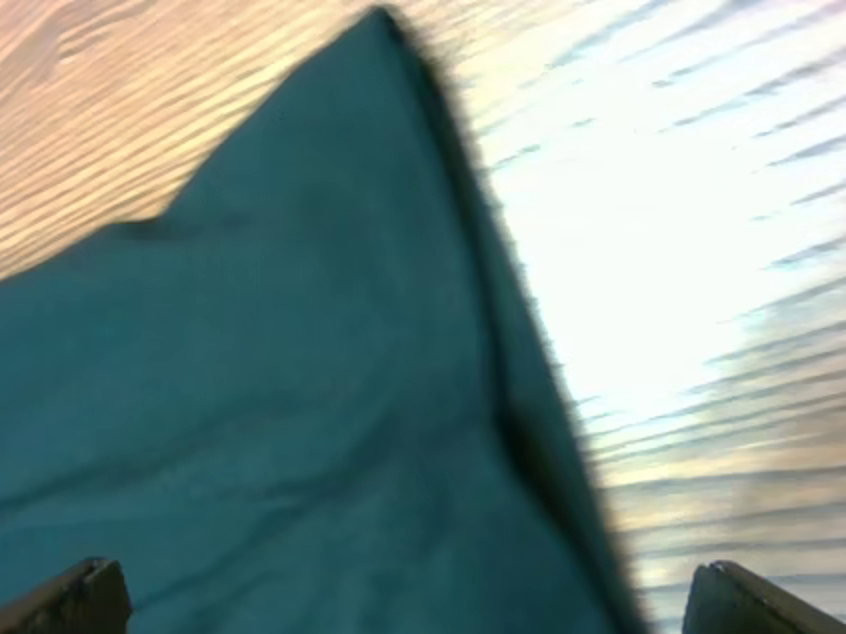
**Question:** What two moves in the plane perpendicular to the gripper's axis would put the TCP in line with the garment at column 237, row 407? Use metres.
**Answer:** Move the gripper 0.061 metres to the left and 0.040 metres down.

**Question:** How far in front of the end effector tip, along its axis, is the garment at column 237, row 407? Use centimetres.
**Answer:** Approximately 12.9 centimetres.

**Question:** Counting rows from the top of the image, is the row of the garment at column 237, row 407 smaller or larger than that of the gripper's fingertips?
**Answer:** The row number is smaller for the garment at column 237, row 407.

